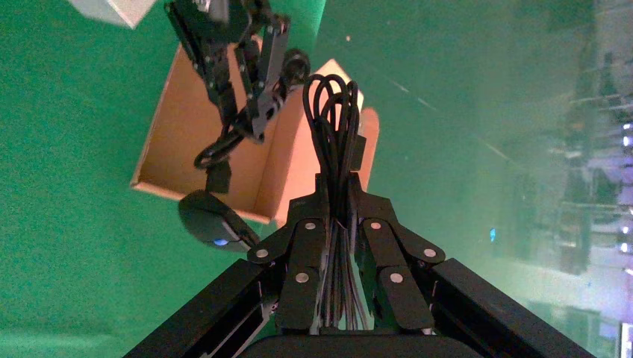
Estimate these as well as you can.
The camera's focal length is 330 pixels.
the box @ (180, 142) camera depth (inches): 16.6
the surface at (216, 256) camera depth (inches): 17.8
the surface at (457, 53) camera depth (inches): 77.4
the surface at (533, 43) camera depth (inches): 100.4
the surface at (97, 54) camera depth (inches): 14.6
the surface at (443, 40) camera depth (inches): 73.8
